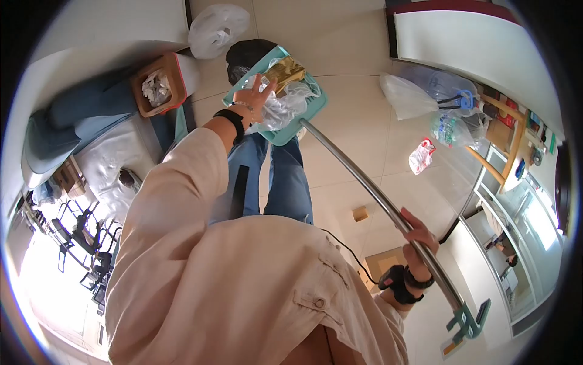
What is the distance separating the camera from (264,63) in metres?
0.48

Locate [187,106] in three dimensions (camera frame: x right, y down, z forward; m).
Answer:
(-0.503, -0.423, 0.784)

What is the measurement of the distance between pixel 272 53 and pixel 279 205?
498 mm

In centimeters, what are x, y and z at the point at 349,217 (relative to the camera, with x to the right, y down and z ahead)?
(73.8, 32.8, 208.0)

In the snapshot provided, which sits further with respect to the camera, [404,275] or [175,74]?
[175,74]

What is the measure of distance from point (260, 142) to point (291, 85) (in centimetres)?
40.9

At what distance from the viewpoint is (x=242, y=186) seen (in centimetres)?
48.3

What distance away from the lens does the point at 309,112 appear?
1.848 ft

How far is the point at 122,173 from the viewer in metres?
0.66

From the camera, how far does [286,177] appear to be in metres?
0.71

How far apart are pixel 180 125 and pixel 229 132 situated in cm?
67.8

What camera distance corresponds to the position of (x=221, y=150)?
26.2 cm

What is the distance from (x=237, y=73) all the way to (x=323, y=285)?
771 mm

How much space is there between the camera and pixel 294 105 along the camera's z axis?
1.544 ft

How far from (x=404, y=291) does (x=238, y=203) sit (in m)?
0.41

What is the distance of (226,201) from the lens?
0.43 metres

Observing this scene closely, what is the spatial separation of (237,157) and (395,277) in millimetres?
574

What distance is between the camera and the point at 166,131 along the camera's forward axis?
771 mm

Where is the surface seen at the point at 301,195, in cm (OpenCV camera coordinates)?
(5.4, 2.2, 65.8)
